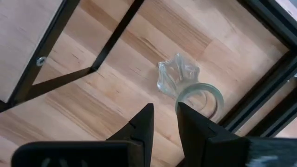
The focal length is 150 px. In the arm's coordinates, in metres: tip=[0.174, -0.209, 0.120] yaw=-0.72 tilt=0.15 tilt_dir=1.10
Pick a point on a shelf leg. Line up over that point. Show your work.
Shelf leg: pixel (114, 39)
Where the gripper would land: (161, 77)
Error right in the image ≈ -0.072 m
Error up in the image ≈ 0.058 m
Image right, in the arm's axes = (cos(yaw), sin(yaw)) = (cos(-0.72), sin(-0.72)) = (0.752, -0.659)
Image up, in the arm's axes = (-sin(yaw), cos(yaw)) = (0.659, 0.752)
Move = error right * image right + error up * image up = -0.072 * (0.752, -0.659) + 0.058 * (0.659, 0.752) = (-0.016, 0.091) m
New position = tip + move = (0.174, -0.209) + (-0.016, 0.091) = (0.158, -0.118) m
Length of the move = sqrt((-0.016)^2 + 0.091^2) = 0.092 m
Lined up already (within 0.02 m)? 0.092 >= 0.02, so no
